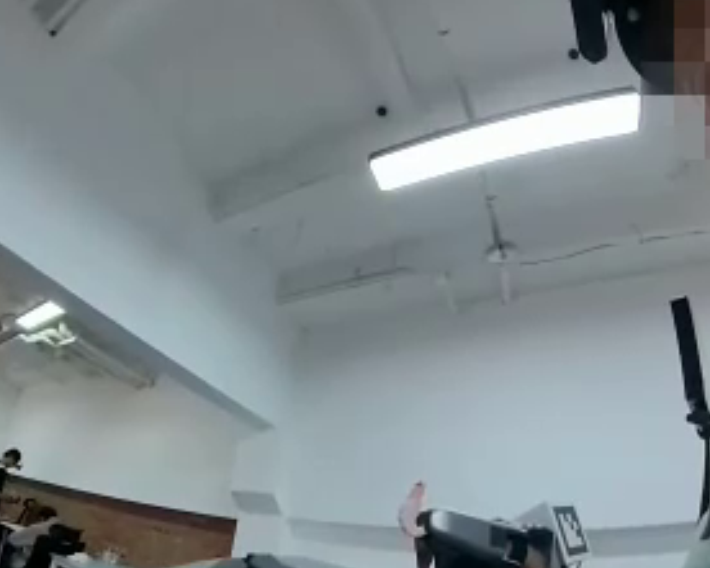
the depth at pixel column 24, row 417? around 4.49 m
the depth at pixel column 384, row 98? around 2.19 m
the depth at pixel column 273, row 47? around 1.95 m
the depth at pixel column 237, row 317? around 2.61 m
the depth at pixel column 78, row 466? around 3.50 m
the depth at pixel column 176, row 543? around 2.66 m
